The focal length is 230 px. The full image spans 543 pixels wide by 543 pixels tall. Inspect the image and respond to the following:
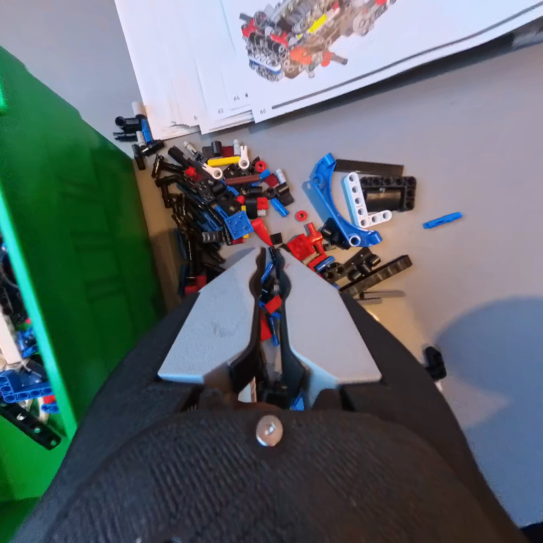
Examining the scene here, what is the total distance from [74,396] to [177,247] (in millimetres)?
110

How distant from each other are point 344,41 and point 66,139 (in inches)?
6.37

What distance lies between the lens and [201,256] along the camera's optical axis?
172mm

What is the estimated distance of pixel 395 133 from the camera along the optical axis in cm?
16.2

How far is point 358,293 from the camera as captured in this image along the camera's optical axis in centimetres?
16.9

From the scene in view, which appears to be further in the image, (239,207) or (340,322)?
(239,207)

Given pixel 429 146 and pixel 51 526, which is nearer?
pixel 51 526

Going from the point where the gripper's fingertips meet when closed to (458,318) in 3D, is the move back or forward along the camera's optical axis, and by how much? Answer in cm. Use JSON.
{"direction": "forward", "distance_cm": 2.6}

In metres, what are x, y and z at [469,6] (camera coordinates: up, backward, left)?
(0.147, -0.127, -0.110)

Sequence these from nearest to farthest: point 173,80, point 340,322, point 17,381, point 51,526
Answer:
1. point 51,526
2. point 340,322
3. point 173,80
4. point 17,381

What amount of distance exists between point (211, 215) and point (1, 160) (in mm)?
102

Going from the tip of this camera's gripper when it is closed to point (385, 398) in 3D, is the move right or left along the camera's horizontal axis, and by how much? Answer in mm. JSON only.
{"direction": "right", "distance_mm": 30}

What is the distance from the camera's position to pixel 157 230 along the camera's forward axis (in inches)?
6.76

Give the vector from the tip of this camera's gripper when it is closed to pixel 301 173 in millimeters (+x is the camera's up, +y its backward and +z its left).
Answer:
(56, -14, -22)

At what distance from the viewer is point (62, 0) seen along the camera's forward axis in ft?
0.504

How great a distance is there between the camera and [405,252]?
0.173m

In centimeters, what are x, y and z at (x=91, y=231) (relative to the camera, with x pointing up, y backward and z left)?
(1.9, -10.7, 8.5)

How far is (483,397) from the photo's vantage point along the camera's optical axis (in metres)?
0.186

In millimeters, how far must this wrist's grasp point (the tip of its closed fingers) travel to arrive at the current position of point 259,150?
74

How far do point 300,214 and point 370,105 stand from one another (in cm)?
8.8

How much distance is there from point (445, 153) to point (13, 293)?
33.6 centimetres

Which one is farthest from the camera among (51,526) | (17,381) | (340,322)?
(17,381)

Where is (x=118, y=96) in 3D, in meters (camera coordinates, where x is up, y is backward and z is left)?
(0.124, -0.161, 0.108)

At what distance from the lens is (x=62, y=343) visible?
8.1 centimetres

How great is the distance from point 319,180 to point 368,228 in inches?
2.04

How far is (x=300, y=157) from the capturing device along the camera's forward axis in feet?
0.540
